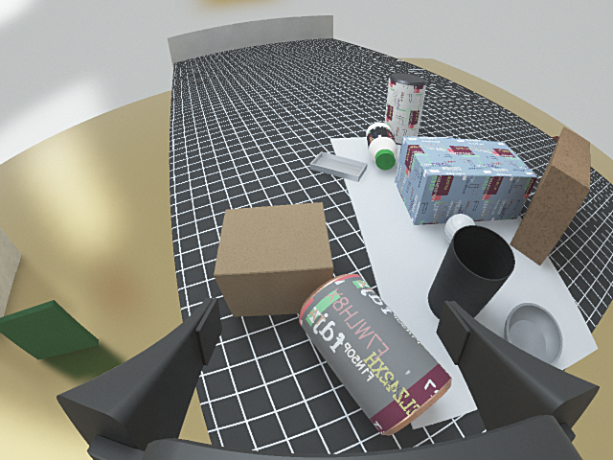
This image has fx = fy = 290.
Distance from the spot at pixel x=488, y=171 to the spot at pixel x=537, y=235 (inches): 4.0
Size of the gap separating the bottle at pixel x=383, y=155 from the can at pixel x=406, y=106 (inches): 0.4
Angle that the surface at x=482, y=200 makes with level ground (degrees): 90
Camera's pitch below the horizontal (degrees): 45
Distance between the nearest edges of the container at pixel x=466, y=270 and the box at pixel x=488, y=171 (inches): 3.3
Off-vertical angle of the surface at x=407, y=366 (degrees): 88
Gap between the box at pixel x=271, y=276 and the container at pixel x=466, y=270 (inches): 3.9
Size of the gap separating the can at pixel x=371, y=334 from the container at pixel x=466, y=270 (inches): 2.1
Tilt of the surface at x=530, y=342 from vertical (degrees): 90
